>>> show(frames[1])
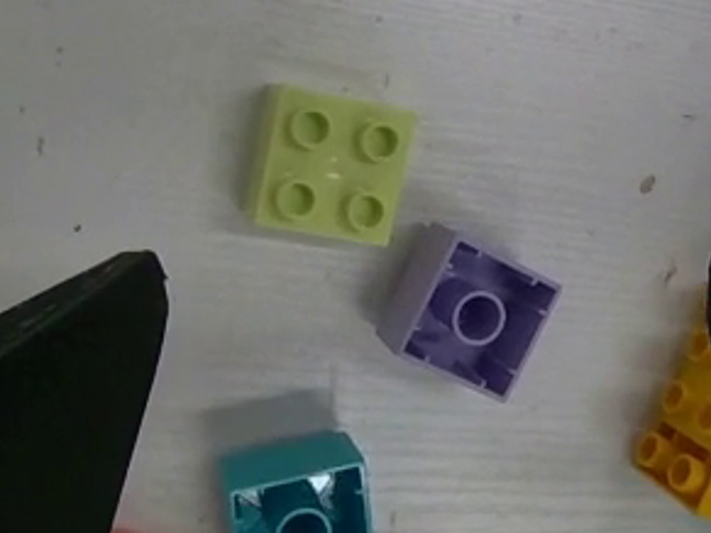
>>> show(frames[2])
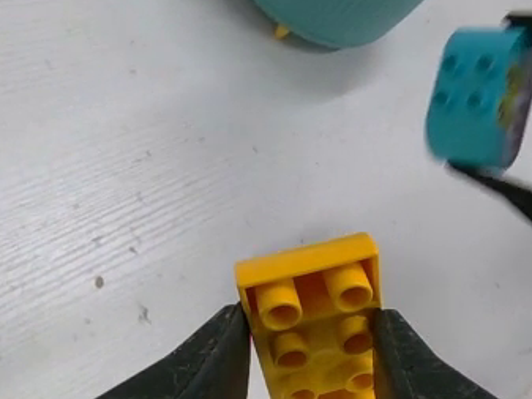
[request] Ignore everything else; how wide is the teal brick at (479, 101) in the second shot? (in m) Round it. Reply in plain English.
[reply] The real width of the teal brick at (479, 101) in the second shot is roughly 0.04 metres.
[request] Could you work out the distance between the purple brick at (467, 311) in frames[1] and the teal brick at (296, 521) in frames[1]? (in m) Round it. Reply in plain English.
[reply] The straight-line distance between the purple brick at (467, 311) in frames[1] and the teal brick at (296, 521) in frames[1] is 0.06 metres.
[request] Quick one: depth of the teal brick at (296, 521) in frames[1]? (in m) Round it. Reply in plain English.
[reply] The estimated depth of the teal brick at (296, 521) in frames[1] from the camera is 0.22 metres.
